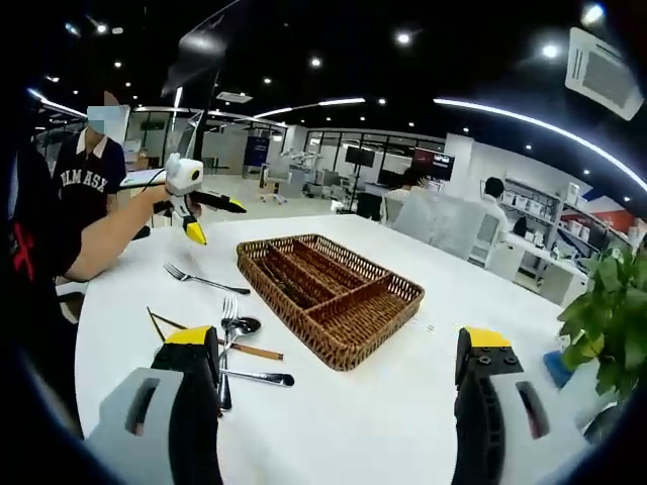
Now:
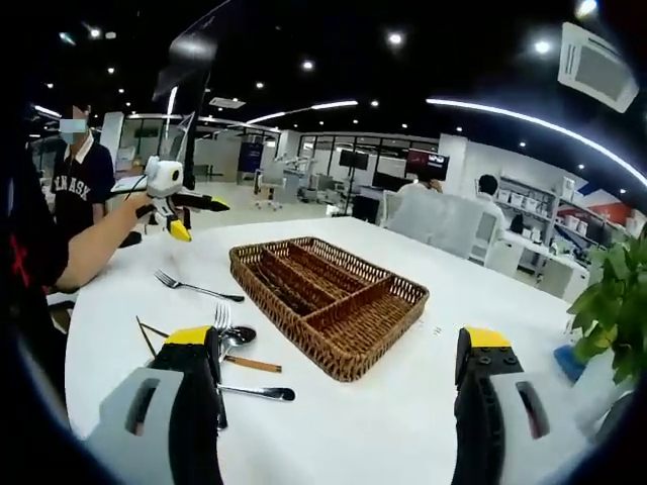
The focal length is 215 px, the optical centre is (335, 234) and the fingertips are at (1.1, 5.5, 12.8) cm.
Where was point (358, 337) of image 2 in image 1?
[355, 331]
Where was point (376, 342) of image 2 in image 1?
[371, 335]
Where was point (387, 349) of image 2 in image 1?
[381, 342]
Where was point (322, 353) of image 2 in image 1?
[321, 343]
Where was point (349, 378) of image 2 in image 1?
[344, 367]
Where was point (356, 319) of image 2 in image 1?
[354, 314]
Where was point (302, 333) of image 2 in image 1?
[303, 325]
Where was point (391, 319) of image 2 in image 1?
[387, 315]
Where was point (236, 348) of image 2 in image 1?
[241, 337]
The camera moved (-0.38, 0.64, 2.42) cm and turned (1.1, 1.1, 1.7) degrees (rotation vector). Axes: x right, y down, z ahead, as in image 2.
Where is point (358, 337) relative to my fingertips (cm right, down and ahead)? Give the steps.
Same point in image 1: (355, 331)
Lens distortion: small
Corrected for the turn = (355, 331) rotated by (-1.1, -1.1, -1.7) degrees = (354, 335)
Disparity in x = 354 - 358 = -4 px, too small to triangulate
Depth ≈ 29.7 cm
Right of the camera ≈ 3.4 cm
Down from the camera ≈ 15.7 cm
Offset = (right, down, depth) - fingertips = (3.4, 15.7, 29.7) - (1.1, 5.5, 12.8) = (2.3, 10.2, 16.9) cm
Between the fingers? no
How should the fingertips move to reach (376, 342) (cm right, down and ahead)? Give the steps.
Same point in image 1: (371, 335)
Lens distortion: small
Corrected for the turn = (371, 335) rotated by (-1.1, -1.1, -1.7) degrees = (370, 339)
Disparity in x = 370 - 376 = -6 px, too small to triangulate
Depth ≈ 29.1 cm
Right of the camera ≈ 6.2 cm
Down from the camera ≈ 16.3 cm
Offset = (right, down, depth) - fingertips = (6.2, 16.3, 29.1) - (1.1, 5.5, 12.8) = (5.1, 10.8, 16.3) cm
Between the fingers? no
